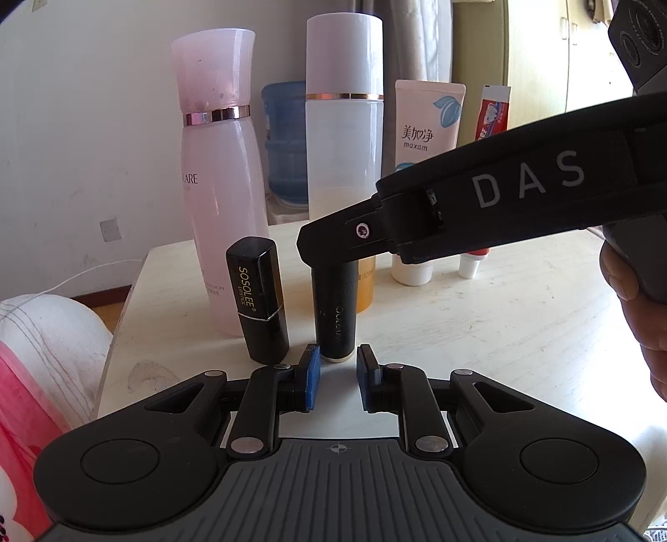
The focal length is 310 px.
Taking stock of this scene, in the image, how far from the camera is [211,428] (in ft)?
0.239

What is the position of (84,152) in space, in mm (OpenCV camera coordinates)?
(-967, -494, 815)

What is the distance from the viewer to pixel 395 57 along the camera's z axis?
556 mm

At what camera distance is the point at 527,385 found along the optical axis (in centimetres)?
15.0

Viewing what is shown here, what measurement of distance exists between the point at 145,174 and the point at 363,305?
113.4cm

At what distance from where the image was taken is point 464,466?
5.0 cm

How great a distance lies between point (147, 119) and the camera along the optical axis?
0.852 meters

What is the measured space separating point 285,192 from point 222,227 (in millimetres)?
876

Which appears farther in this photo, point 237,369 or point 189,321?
point 189,321

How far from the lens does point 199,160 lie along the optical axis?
11.7 centimetres

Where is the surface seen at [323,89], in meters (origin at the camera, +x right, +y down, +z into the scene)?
(-0.007, -0.089, 0.125)

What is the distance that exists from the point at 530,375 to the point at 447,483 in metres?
0.146

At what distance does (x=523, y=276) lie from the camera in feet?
0.806

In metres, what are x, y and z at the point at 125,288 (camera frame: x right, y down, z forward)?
(-0.932, 0.029, 1.141)

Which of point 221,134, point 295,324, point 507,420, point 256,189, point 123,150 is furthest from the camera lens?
point 123,150

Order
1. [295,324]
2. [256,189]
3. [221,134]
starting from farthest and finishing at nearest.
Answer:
[295,324]
[256,189]
[221,134]

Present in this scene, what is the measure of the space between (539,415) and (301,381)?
72mm

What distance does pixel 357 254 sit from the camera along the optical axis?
4.34 inches

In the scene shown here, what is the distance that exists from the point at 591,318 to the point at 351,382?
8.00 inches

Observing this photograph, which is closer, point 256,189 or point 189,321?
point 256,189

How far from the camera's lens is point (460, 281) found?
240mm

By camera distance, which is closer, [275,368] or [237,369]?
[275,368]

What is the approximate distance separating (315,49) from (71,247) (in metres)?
1.434
